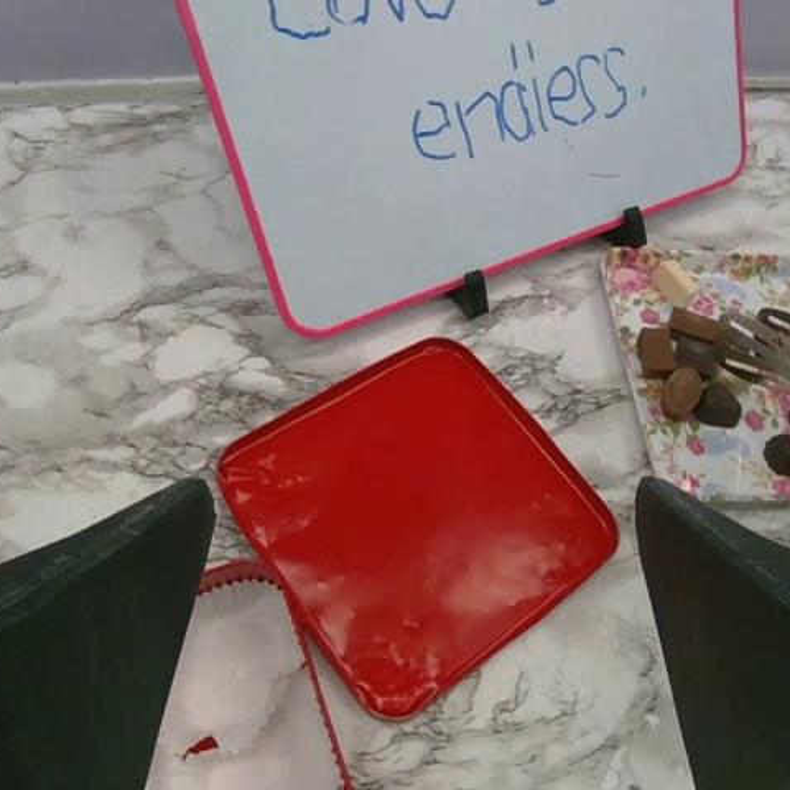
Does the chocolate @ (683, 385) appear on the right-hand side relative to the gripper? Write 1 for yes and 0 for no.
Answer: 1
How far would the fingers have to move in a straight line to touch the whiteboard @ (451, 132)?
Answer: Distance from the claw tips to the whiteboard is estimated at 14.5 inches.
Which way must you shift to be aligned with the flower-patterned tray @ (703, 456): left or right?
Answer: To line up with the flower-patterned tray, the gripper must shift right.
